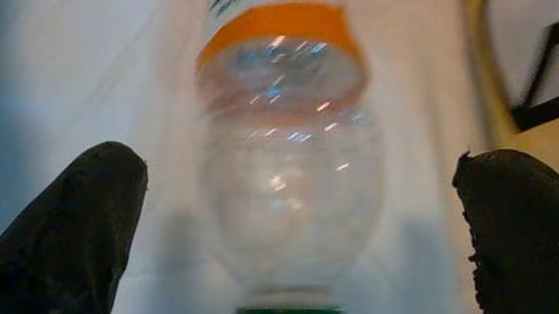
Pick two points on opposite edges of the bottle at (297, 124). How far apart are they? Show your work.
Real size ≈ 6.2 cm
Endpoints: (204, 128), (374, 121)
Size in the image = sqrt((374 - 204)^2 + (128 - 121)^2) = 170 px
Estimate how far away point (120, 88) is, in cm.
16.4
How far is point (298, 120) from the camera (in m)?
0.14
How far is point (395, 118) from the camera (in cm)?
17.4
